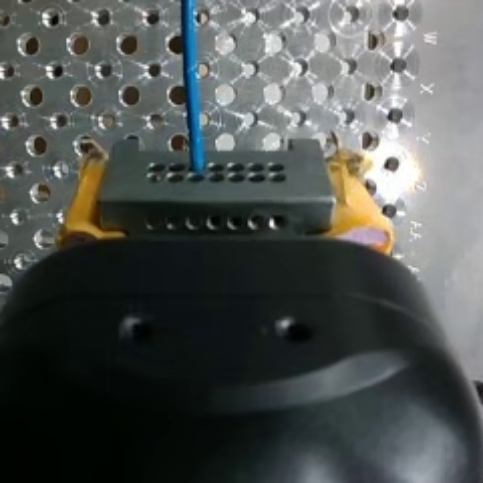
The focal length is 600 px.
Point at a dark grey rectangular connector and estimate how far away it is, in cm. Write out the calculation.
Location: (262, 194)
Endpoints: (101, 189), (330, 186)
Apparent size = sqrt((330 - 101)^2 + (189 - 186)^2) = 229 px
Real size ≈ 4.7 cm
Distance from the camera = focal length * real size / apparent size = 600 * 4.7 / 229 = 12.3 cm
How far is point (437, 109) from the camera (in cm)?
25.4
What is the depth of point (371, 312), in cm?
8.0
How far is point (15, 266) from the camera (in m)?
0.27
